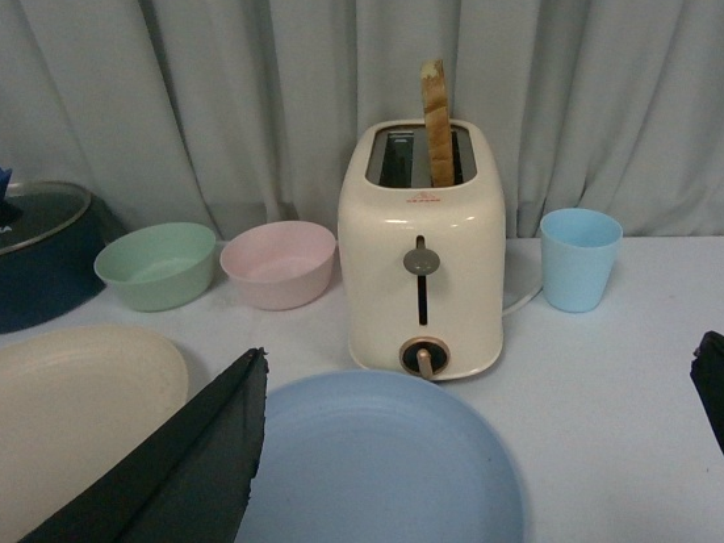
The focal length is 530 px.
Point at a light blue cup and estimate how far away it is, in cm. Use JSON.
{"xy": [590, 263], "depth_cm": 47.0}
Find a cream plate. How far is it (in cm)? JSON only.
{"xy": [84, 392], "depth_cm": 43.4}
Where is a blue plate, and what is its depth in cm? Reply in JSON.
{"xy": [373, 456], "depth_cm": 37.0}
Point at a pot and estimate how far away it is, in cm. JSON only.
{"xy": [50, 241], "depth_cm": 49.3}
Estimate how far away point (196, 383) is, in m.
0.442
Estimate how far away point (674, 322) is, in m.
0.495
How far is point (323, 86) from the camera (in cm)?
50.8
